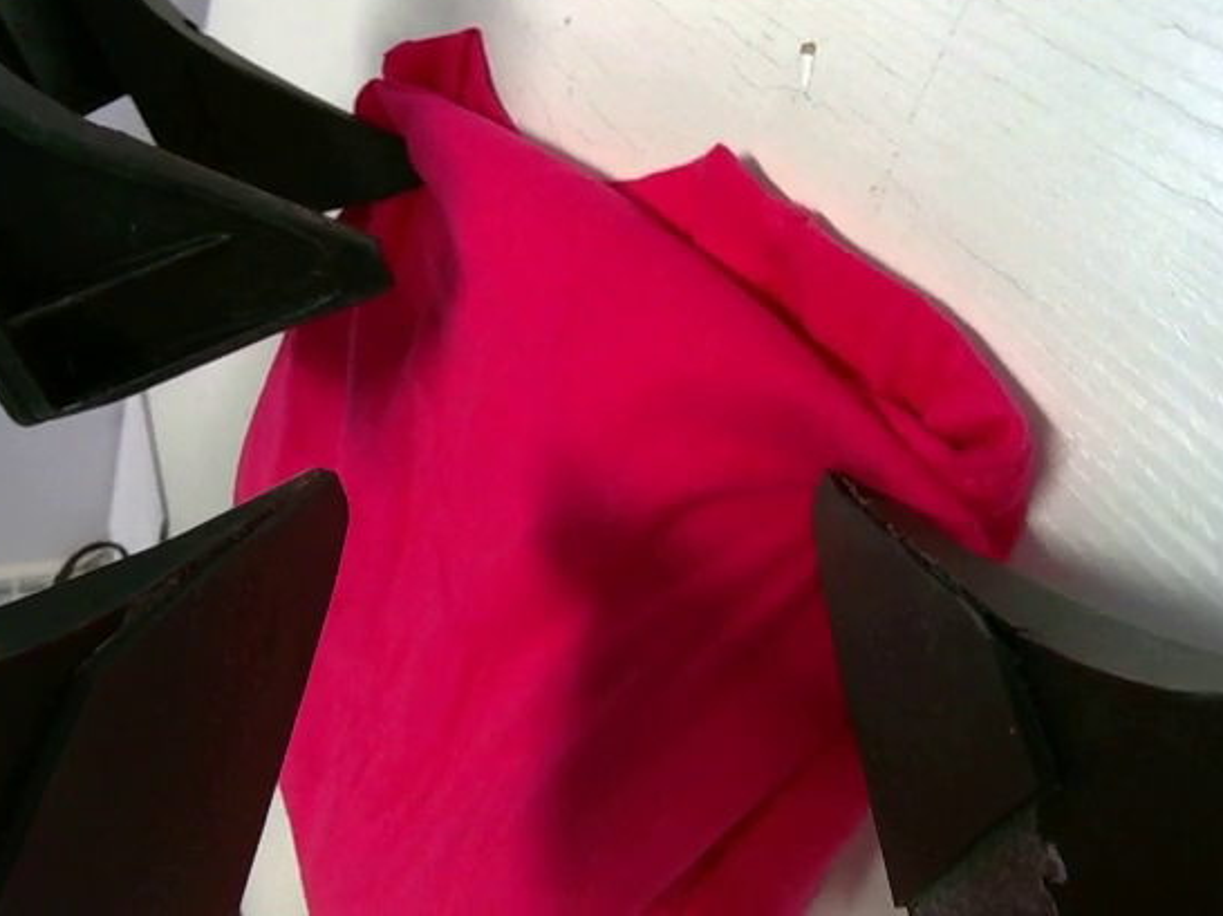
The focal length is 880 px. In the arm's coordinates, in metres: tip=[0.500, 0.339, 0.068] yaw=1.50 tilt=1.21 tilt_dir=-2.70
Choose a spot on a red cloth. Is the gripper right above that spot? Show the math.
Red cloth: pixel (574, 708)
Spot straight below the gripper: (702, 486)
Offset right in the picture ≈ -0.026 m
Offset up in the picture ≈ -0.046 m
Picture right, in the arm's axes = (cos(yaw), sin(yaw)) = (cos(1.50), sin(1.50)) = (0.071, 0.997)
Picture up, in the arm's axes = (-sin(yaw), cos(yaw)) = (-0.997, 0.071)
Move = offset right × picture right + offset up × picture up = -0.026 × (0.071, 0.997) + (-0.046) × (-0.997, 0.071) = (0.044, -0.029) m
New position = tip + move = (0.500, 0.339) + (0.044, -0.029) = (0.544, 0.310) m
Distance to move = √(0.044² + (-0.029)²) = 0.053 m
Lined up (within 0.02 m)? 0.053 ≥ 0.02, so no
